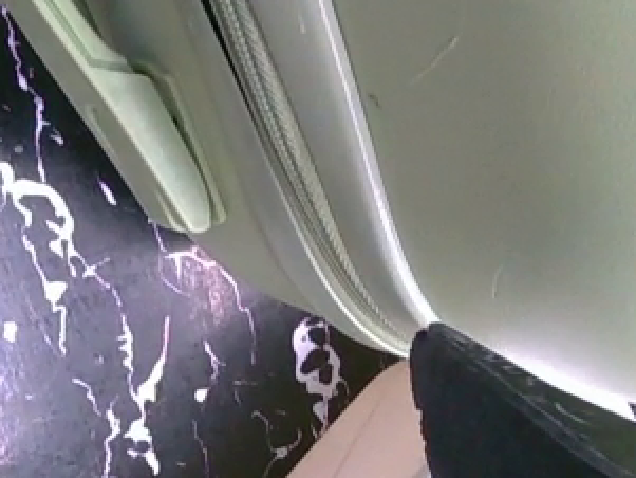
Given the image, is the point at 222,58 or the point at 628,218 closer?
the point at 628,218

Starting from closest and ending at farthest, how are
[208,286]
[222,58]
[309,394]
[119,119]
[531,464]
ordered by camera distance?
[531,464] → [222,58] → [119,119] → [208,286] → [309,394]

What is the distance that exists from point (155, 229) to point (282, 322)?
0.080m

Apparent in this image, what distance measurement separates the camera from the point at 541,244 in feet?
0.518

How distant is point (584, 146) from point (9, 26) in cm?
19.0

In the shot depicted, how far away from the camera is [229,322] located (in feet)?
1.109

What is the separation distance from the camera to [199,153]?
0.214 metres

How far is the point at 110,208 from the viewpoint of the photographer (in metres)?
0.292

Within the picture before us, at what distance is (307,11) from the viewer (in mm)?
156

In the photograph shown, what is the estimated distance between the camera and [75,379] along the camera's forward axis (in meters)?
0.294

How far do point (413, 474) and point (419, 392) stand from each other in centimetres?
17.8

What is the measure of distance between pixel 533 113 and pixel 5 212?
18.6 cm

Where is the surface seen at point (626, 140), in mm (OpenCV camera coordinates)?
(48, -16, 138)

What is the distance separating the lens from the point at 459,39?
14.2 centimetres

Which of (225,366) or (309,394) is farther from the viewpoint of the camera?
(309,394)

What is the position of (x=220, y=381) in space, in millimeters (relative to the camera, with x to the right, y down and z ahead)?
(-41, 59, 341)

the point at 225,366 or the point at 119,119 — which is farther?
the point at 225,366

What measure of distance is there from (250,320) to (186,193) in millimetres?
140

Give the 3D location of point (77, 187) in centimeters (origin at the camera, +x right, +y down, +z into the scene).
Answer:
(-8.4, -1.8, 28.1)

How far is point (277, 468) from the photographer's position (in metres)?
0.371

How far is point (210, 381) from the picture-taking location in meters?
0.337

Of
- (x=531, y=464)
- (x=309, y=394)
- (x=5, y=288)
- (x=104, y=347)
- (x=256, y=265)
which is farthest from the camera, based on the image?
(x=309, y=394)
